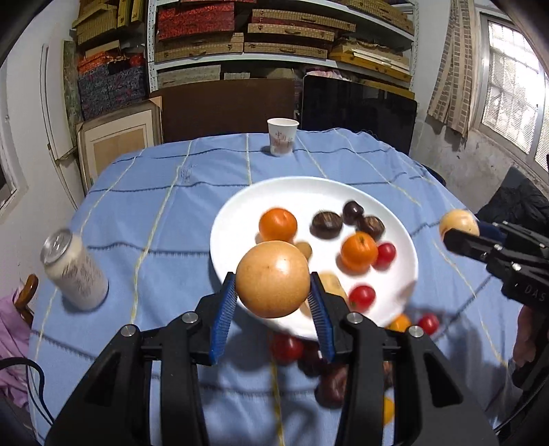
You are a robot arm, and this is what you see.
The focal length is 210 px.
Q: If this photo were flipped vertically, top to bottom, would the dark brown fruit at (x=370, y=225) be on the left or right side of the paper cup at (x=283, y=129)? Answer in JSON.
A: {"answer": "right"}
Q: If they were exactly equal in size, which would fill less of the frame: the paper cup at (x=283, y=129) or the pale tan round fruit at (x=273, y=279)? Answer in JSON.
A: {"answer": "the paper cup"}
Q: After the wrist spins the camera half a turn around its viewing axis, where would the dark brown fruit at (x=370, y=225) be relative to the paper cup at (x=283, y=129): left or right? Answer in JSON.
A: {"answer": "left"}
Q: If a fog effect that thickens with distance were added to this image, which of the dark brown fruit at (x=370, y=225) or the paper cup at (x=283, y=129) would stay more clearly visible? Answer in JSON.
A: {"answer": "the dark brown fruit"}
